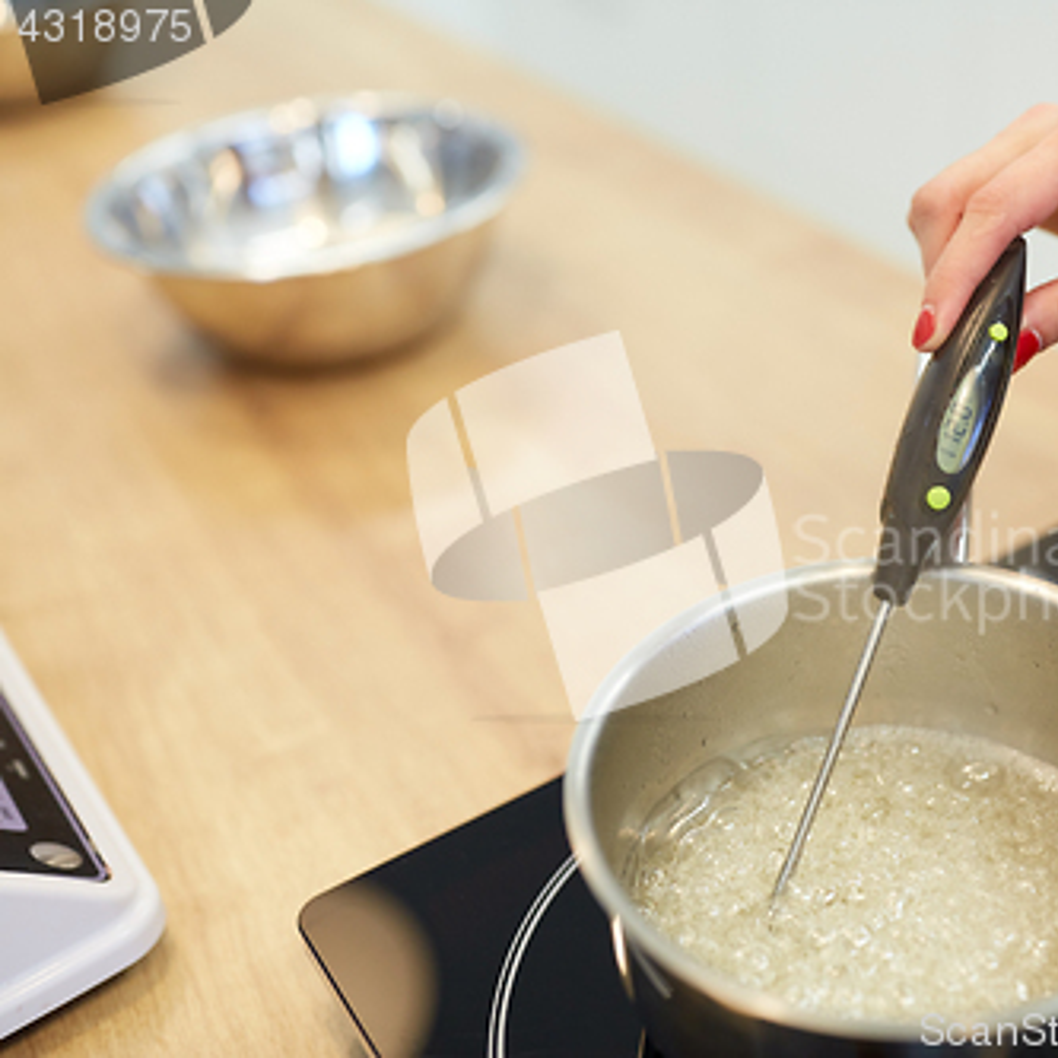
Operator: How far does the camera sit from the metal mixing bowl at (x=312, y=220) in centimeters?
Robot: The camera is 85.2cm from the metal mixing bowl at (x=312, y=220).
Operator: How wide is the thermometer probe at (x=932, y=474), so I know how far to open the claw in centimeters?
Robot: Somewhere near 2.0cm.
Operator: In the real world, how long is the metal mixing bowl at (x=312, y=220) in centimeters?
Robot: I make the metal mixing bowl at (x=312, y=220) about 18.2cm.
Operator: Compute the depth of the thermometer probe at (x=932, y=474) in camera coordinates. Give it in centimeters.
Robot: Roughly 44.4cm from the viewpoint.
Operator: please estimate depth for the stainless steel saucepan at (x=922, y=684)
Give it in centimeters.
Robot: Looks like 49.8cm.
